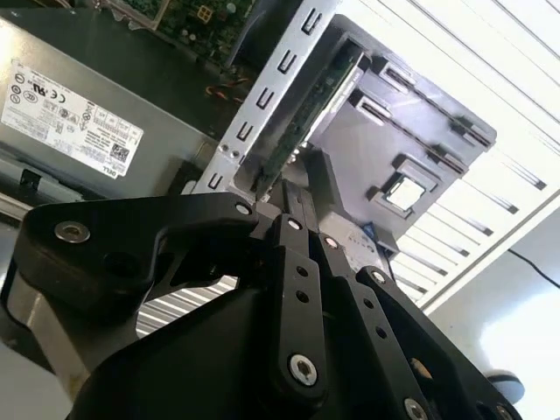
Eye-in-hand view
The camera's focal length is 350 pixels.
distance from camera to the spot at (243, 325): 7.5 centimeters
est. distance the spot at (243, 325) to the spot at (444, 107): 34.9 centimeters
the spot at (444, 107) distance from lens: 34.8 centimeters
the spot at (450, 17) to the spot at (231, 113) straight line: 22.4 centimeters
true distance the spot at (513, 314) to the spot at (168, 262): 173.1 centimeters
